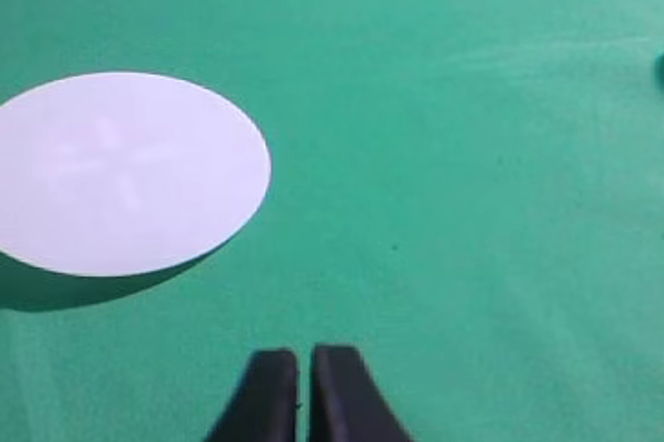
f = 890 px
<question>How much space is there between your fingertips and the plate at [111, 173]?
(A) 0.39 m (B) 0.08 m (C) 0.14 m (D) 0.24 m</question>
<answer>(D)</answer>
